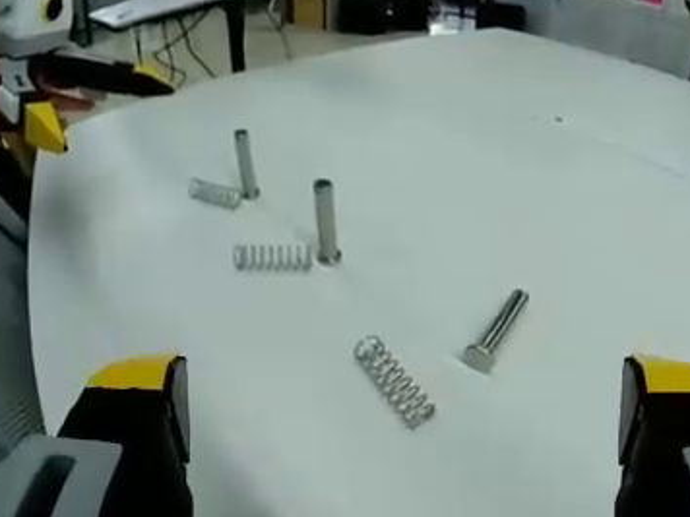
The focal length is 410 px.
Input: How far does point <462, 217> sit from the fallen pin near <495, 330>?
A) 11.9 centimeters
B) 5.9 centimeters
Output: A)
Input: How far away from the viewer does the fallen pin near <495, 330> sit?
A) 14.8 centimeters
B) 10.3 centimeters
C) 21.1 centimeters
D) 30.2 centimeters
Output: C)
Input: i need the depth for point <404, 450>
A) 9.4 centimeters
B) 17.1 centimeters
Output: B)
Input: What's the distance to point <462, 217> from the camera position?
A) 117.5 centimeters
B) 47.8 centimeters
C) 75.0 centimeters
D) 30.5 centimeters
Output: D)
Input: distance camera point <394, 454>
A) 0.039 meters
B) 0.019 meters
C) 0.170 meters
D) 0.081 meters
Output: C)
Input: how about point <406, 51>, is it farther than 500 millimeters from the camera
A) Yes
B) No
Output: A)
